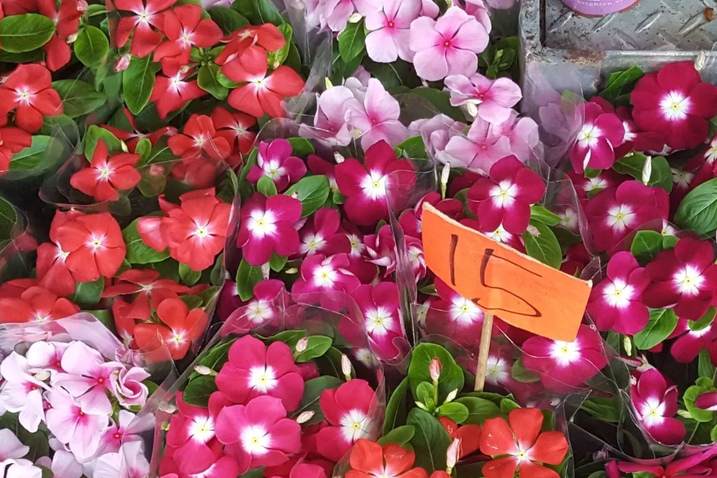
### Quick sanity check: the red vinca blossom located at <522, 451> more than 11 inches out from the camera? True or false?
true

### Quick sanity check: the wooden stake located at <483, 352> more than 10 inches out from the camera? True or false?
true

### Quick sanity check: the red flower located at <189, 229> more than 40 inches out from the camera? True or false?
false

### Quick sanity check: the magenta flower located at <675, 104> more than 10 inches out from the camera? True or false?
true

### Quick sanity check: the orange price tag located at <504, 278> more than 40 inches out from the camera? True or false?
false

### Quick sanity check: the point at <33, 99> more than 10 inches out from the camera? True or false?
true

